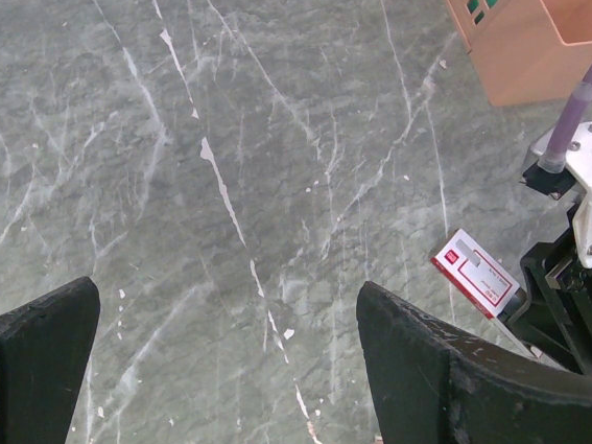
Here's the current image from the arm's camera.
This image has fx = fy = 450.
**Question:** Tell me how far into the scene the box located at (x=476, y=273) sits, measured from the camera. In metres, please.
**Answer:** The camera is 0.388 metres from the box located at (x=476, y=273).

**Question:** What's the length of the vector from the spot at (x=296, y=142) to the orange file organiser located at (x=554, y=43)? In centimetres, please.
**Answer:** The distance is about 22.5 centimetres.

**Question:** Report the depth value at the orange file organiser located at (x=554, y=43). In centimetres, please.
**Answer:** It's about 39.6 centimetres away.

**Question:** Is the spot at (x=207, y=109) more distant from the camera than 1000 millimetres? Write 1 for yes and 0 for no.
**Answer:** 0

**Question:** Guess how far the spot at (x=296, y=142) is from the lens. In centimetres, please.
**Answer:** Roughly 40.1 centimetres.

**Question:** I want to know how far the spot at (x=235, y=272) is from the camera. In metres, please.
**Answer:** Around 0.349 metres.

